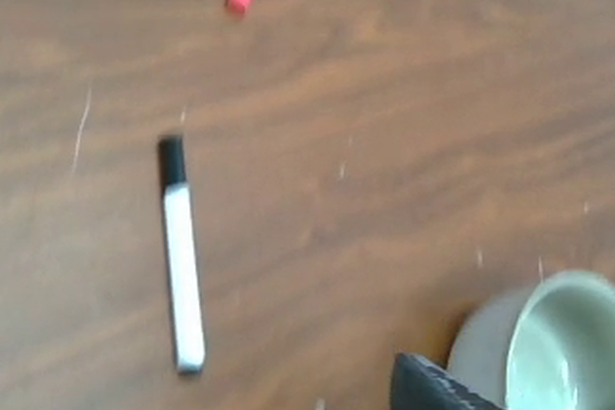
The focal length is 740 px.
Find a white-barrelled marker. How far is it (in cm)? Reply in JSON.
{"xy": [177, 194], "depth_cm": 37.5}
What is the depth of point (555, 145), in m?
0.551
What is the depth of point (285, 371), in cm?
39.8
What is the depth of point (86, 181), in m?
0.361
